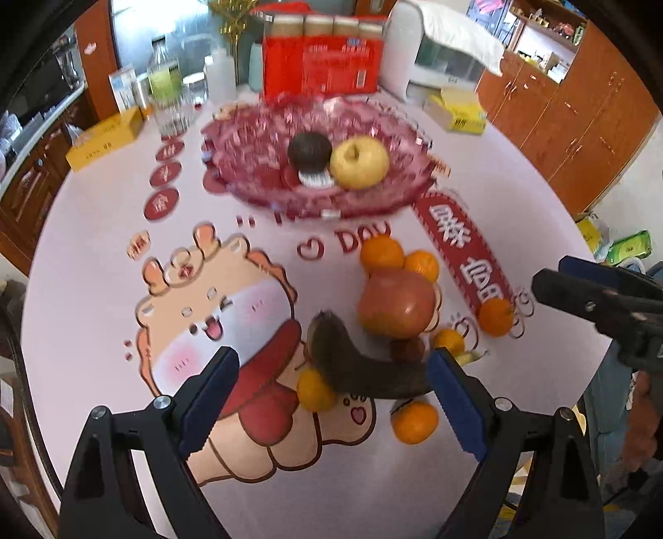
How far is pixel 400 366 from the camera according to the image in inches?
7.65

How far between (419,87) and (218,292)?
23.65 inches

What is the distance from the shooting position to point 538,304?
0.921 feet

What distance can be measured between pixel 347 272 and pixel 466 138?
0.48 m

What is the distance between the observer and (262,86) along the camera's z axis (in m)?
0.41

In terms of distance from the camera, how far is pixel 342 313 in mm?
243

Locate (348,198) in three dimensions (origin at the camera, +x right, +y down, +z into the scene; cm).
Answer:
(2.3, -10.3, 30.5)

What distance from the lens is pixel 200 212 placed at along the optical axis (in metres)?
0.28

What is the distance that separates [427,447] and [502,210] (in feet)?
1.28

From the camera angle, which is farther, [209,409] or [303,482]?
[303,482]

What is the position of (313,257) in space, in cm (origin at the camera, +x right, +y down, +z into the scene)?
(-1.7, -2.5, 26.7)

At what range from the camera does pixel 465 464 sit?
182mm

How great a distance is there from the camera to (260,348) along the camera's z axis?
0.22 metres

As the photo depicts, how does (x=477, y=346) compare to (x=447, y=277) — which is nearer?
(x=477, y=346)

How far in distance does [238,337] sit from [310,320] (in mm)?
69

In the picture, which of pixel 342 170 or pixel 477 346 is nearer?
pixel 477 346

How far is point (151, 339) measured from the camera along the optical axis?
203 millimetres

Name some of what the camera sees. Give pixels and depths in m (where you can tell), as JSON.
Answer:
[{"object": "red apple", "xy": [395, 302], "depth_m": 0.191}, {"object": "pink glass fruit bowl", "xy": [257, 137]}, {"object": "blackened banana", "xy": [356, 368], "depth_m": 0.177}, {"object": "yellow apple", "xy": [359, 162], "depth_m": 0.264}, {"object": "dark avocado", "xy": [308, 151], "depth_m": 0.280}]
